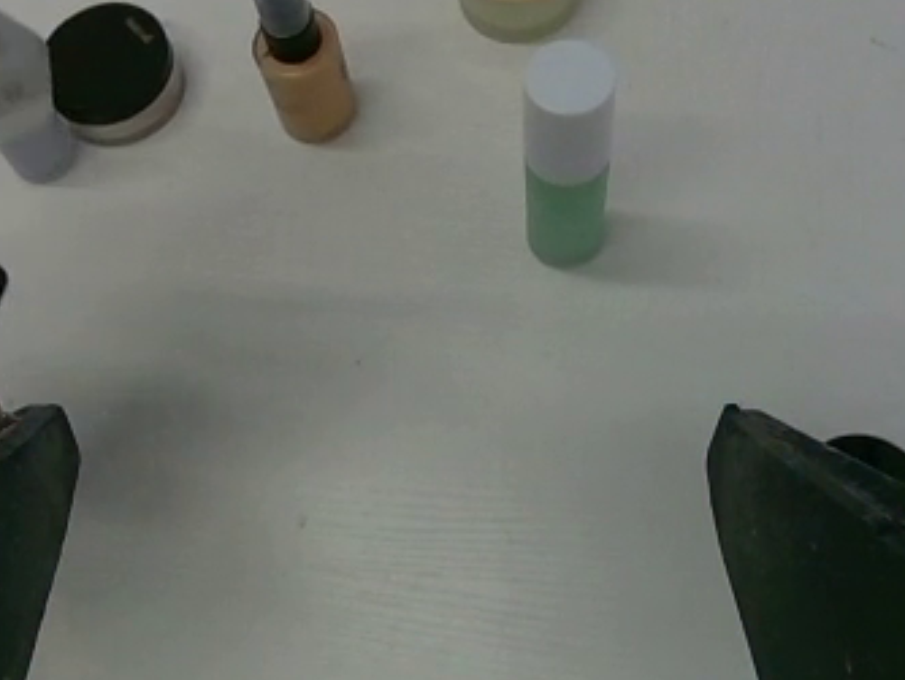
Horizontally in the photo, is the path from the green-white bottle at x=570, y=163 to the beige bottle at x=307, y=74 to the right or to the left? left
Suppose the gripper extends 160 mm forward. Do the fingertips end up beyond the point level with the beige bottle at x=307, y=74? no
